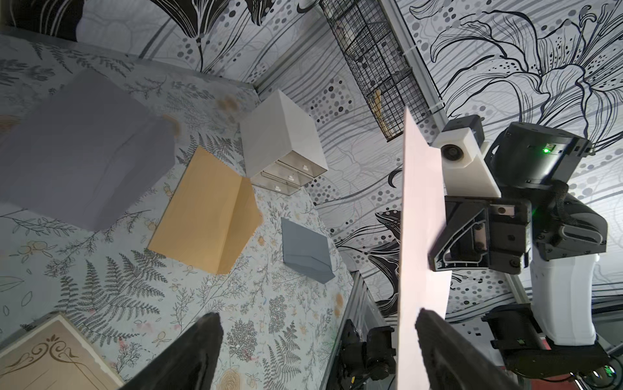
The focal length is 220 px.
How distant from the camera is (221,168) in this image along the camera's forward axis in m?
0.476

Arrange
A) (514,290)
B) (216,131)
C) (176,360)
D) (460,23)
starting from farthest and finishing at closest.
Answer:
(514,290) > (460,23) > (216,131) > (176,360)

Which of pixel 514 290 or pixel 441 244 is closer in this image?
pixel 441 244

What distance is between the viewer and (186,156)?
417 millimetres

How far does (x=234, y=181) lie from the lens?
49.3cm

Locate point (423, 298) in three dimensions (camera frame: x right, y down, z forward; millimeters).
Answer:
(90, 80, 183)

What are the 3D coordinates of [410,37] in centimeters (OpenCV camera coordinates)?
(24.8, -39.0, 57.5)

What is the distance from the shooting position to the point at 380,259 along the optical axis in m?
0.799

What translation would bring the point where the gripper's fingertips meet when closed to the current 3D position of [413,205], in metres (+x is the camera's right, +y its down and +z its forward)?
(0.072, -0.044, 0.066)

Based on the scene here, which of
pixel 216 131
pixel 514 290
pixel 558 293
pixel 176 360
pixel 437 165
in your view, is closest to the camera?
pixel 176 360

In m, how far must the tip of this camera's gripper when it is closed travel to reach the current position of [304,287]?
0.484

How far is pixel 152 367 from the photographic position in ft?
0.218

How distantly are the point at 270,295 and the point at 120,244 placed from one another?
268 mm

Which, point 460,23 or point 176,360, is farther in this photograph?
point 460,23

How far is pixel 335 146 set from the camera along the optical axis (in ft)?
2.467

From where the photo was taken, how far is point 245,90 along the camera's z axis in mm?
673

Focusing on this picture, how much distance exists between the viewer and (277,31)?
1.962 ft

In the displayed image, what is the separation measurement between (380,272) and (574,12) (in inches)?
31.12

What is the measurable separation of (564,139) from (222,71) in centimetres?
70.2

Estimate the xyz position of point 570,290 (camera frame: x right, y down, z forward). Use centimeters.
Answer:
(34.3, 11.9, 29.4)

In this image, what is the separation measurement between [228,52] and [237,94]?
0.320 ft

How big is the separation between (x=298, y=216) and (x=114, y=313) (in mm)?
438

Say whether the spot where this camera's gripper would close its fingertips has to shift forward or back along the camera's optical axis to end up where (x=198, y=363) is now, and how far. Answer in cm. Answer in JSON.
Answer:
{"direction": "back", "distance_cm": 1.7}

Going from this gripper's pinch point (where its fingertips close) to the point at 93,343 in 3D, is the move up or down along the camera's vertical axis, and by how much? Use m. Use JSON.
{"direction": "down", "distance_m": 0.097}

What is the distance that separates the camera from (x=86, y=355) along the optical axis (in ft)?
0.748

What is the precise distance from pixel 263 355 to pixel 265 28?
69.2cm

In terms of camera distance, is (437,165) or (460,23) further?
(460,23)
